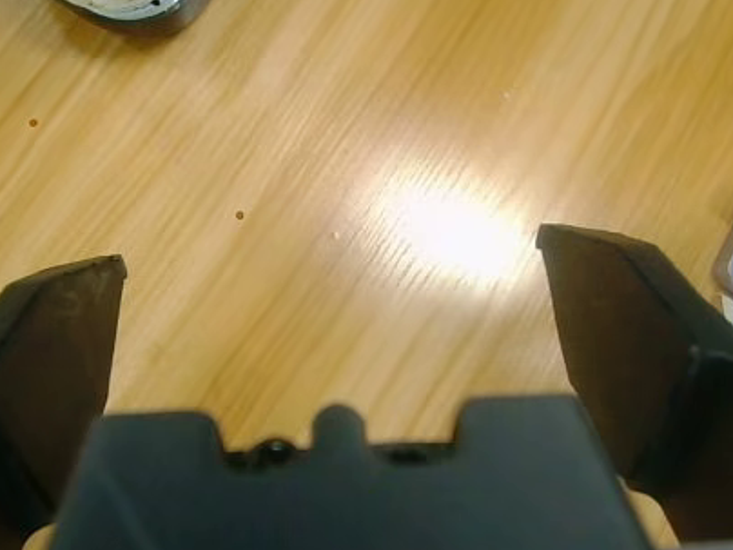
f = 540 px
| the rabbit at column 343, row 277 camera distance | Not in this picture |
| table (x, y) | column 467, row 229 |
